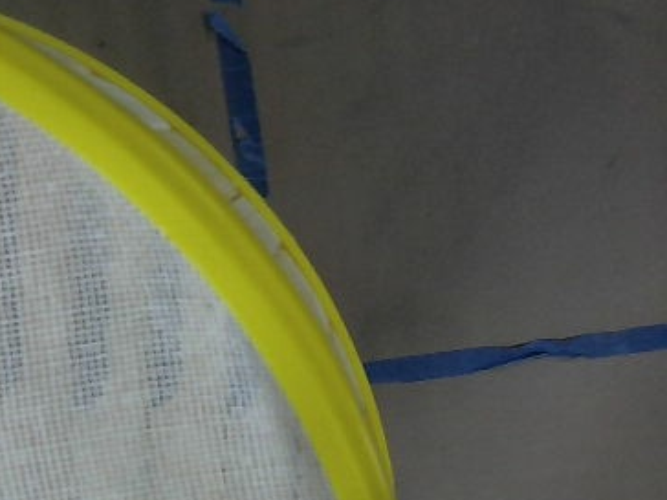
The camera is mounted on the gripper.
estimated 3D distance, the spot at column 440, row 253 to the spot at column 524, row 207	3cm
the spot at column 506, row 211 distance from lens	30cm
3D dist the spot at column 506, row 211 to the spot at column 662, row 248	6cm
